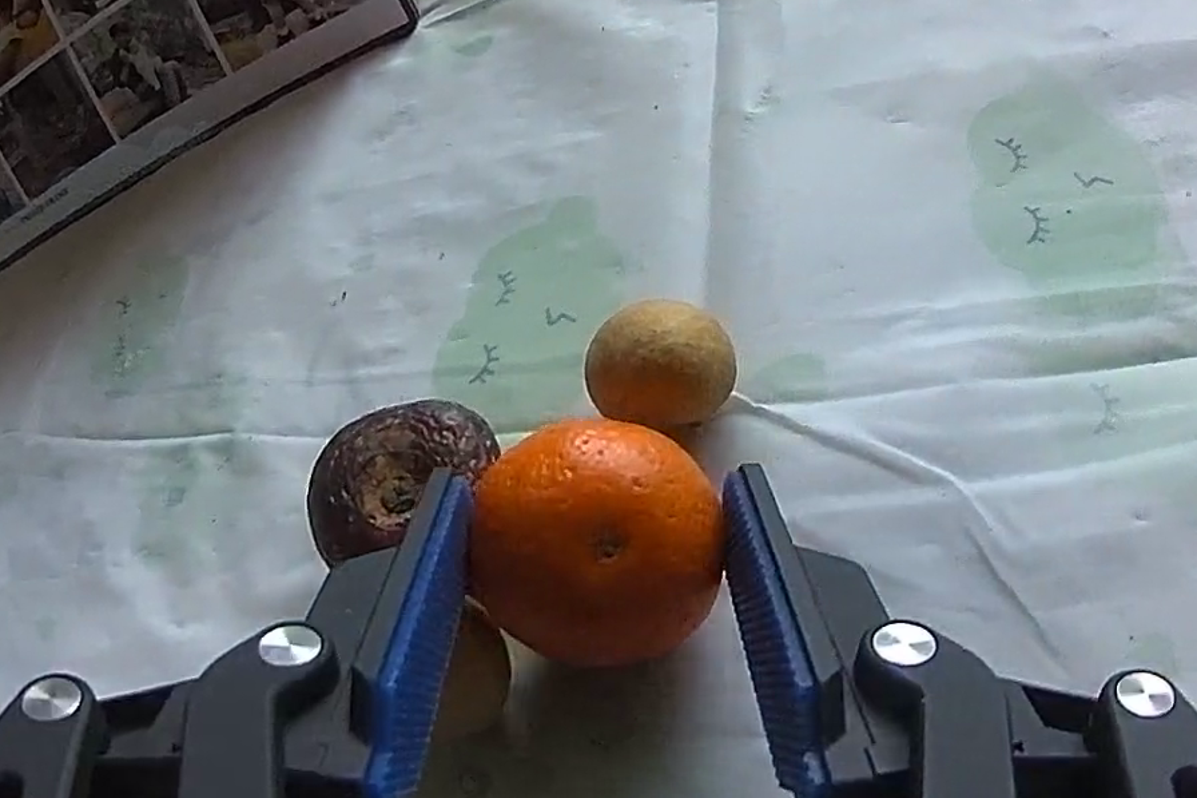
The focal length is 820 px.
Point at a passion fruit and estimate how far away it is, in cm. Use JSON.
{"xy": [392, 488], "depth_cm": 14.3}
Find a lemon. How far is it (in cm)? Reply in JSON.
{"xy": [659, 364], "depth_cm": 14.2}
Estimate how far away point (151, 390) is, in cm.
22.3
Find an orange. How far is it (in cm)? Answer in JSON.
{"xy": [599, 542], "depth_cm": 10.9}
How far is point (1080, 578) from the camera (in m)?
0.107
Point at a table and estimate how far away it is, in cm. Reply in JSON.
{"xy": [1140, 94], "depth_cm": 16.6}
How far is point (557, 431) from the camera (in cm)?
12.2
